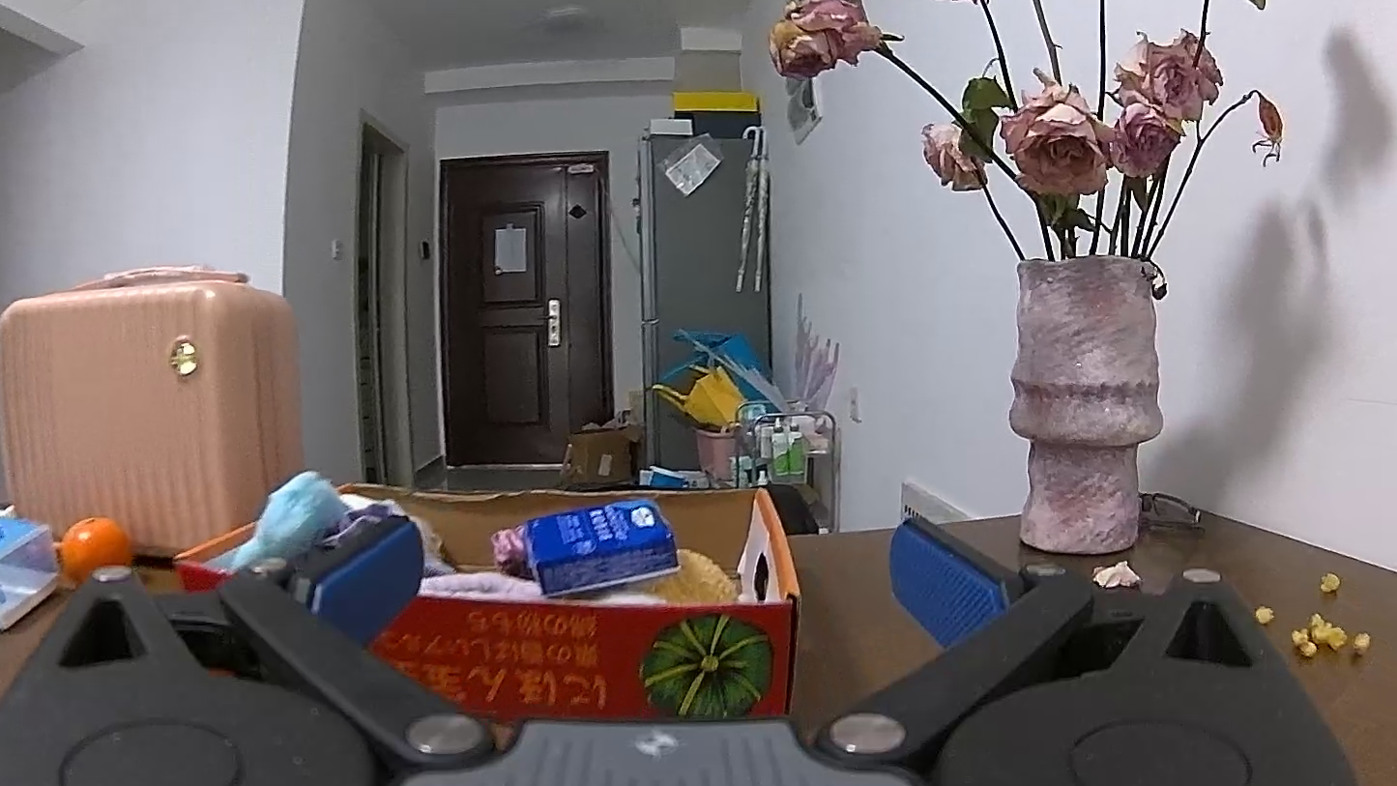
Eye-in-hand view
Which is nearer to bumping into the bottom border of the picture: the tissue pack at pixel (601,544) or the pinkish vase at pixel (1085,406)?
the tissue pack

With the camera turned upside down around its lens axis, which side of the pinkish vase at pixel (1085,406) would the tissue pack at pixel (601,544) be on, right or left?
right

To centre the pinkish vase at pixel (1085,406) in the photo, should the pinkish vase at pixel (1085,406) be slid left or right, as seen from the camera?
left

